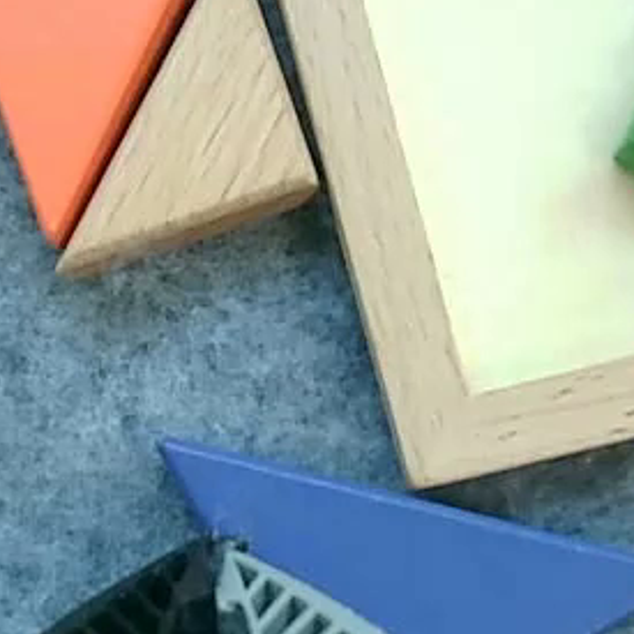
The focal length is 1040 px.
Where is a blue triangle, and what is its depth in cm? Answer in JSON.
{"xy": [485, 598], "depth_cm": 12.0}
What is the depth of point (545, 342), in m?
0.130
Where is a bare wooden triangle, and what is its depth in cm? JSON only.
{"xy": [208, 160], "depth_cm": 12.7}
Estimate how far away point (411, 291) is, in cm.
12.4
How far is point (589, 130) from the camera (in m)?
0.131
